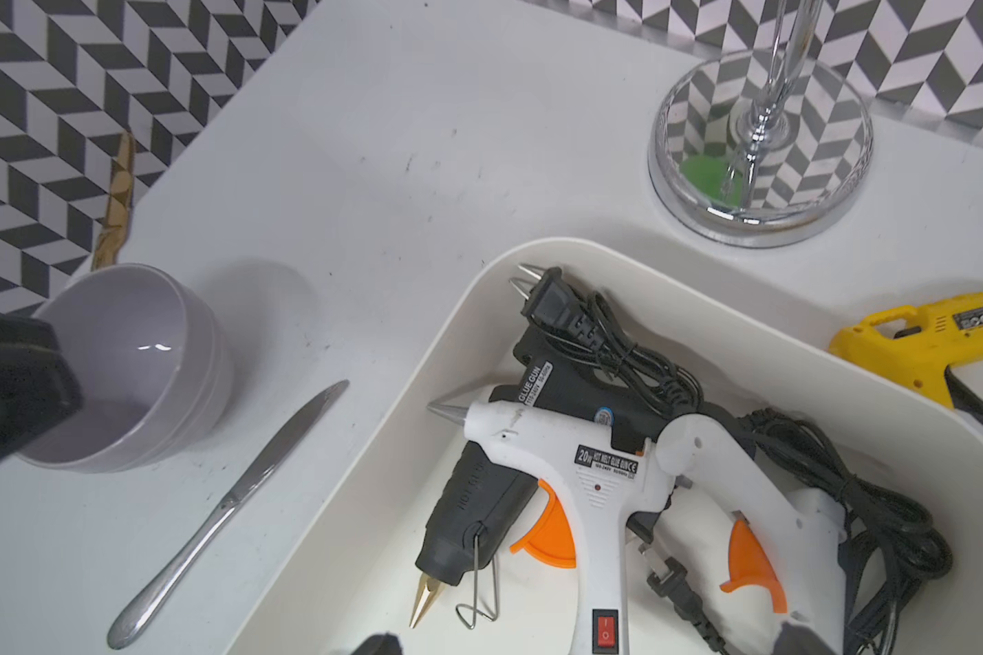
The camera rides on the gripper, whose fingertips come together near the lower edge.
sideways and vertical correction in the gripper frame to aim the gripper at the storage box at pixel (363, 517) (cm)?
The in-plane displacement from the gripper axis to the storage box at pixel (363, 517) amounts to 9.6 centimeters left and 7.7 centimeters down.
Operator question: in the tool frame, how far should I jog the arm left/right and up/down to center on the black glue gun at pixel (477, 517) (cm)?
It's 3.7 centimeters left and 7.3 centimeters down in the gripper's frame.
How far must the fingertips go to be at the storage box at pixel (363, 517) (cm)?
Something like 17.1 centimeters.
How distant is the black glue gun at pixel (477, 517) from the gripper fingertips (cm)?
Close to 14.1 centimeters.
